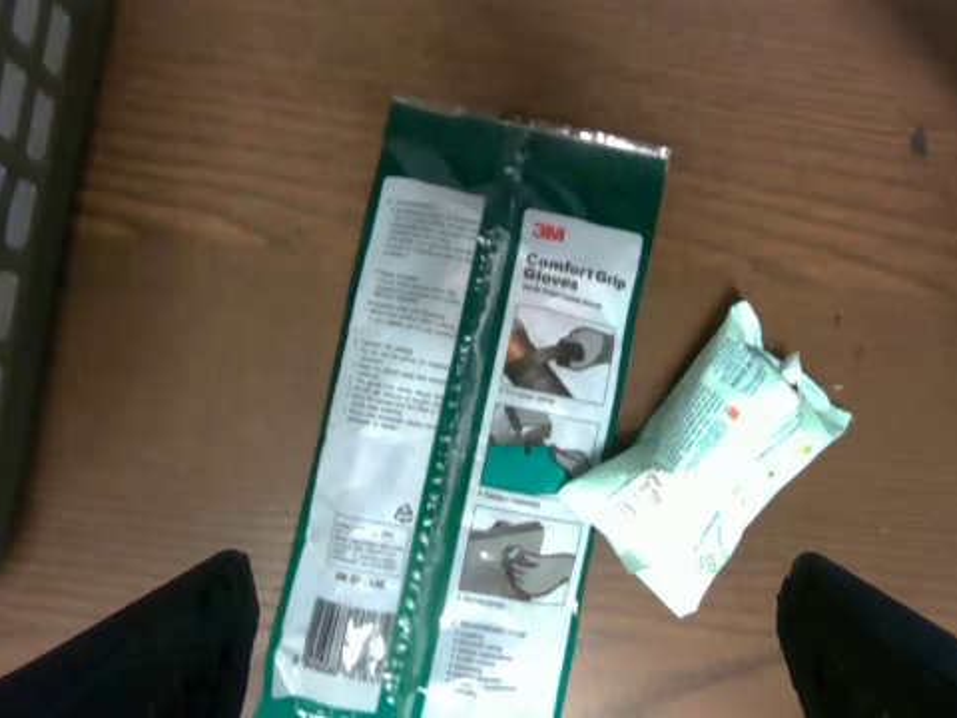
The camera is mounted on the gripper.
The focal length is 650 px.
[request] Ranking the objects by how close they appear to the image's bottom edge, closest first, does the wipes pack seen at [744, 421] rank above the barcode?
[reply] no
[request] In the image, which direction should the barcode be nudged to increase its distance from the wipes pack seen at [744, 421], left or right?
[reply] left
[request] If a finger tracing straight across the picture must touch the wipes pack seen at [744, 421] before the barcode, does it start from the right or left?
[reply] right
